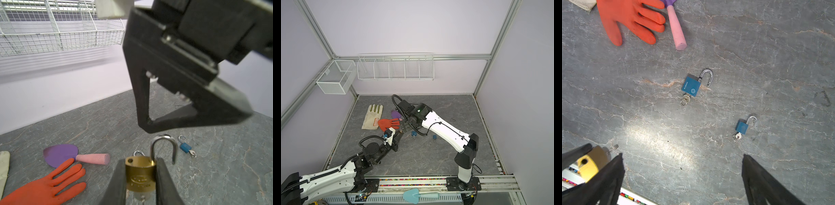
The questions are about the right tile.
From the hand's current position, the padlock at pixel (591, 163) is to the left.
